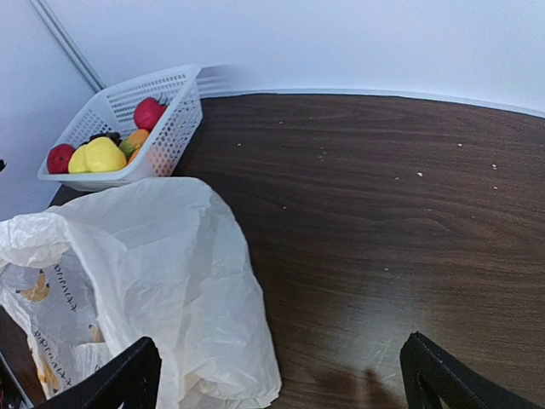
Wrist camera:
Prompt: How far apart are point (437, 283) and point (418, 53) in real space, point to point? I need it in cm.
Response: 34.8 cm.

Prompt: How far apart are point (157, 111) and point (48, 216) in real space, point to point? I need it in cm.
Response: 36.9 cm.

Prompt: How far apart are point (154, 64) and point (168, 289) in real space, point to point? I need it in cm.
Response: 57.5 cm.

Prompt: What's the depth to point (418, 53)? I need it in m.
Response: 0.380 m.

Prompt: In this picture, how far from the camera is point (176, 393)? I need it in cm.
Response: 17.8 cm.

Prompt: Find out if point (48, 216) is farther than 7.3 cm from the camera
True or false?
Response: True.

